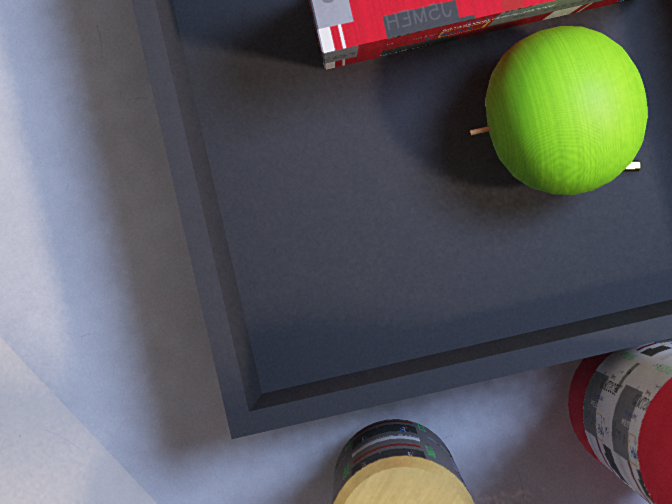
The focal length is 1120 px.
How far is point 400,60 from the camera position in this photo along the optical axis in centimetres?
60.0

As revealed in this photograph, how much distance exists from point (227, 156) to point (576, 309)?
0.205m

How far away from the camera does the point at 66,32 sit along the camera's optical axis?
0.607 meters

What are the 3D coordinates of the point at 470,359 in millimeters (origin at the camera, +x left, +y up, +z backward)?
(-64, -51, -531)

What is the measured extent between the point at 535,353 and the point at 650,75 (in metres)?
0.177

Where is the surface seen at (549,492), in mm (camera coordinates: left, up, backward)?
(-115, -130, -599)

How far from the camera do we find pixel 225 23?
1.975 feet

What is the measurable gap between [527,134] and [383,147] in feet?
0.322

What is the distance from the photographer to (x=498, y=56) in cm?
59.9

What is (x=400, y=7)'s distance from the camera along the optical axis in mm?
513

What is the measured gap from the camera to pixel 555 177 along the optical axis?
0.535 metres

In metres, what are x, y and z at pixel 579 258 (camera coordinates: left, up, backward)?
(-0.131, -0.004, -0.597)

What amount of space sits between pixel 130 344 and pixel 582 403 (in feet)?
0.790

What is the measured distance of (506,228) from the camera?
59.8cm

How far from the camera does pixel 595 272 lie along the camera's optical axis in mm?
597

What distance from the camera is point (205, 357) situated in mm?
604

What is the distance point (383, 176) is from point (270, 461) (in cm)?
16.5
